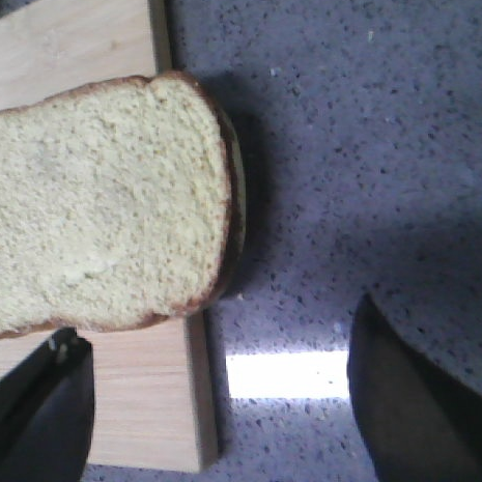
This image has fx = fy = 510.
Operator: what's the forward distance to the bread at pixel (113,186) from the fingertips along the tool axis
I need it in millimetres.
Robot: 122
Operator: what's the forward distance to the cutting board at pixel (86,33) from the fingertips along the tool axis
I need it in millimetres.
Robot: 185
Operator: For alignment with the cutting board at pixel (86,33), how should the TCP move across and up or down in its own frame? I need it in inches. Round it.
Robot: left by 3, up by 3
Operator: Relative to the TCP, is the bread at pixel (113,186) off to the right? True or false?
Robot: False.
